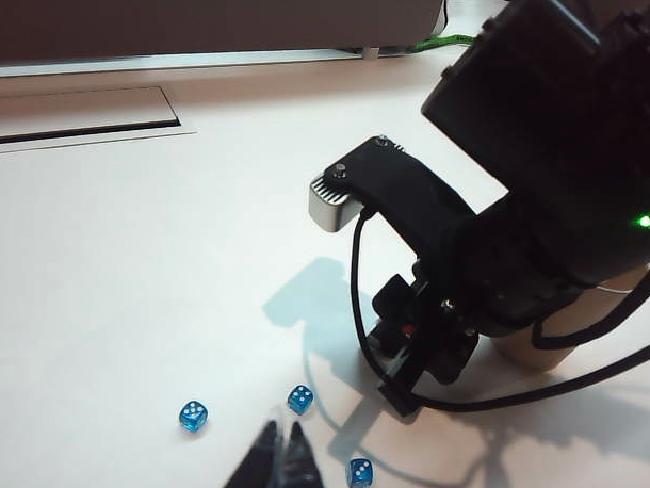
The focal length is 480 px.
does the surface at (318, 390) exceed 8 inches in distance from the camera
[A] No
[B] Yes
[B]
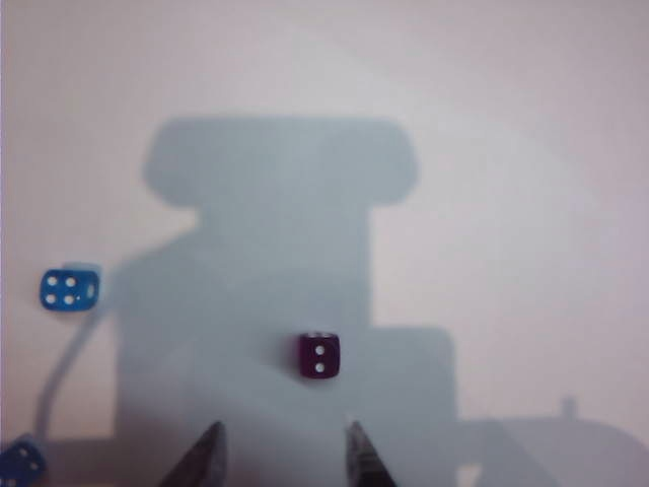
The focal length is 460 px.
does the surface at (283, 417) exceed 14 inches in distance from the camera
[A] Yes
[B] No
[B]
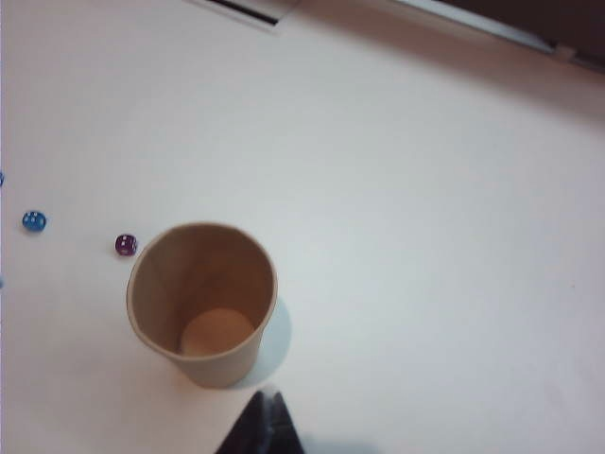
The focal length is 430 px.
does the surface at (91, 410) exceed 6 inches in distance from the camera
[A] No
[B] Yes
[B]
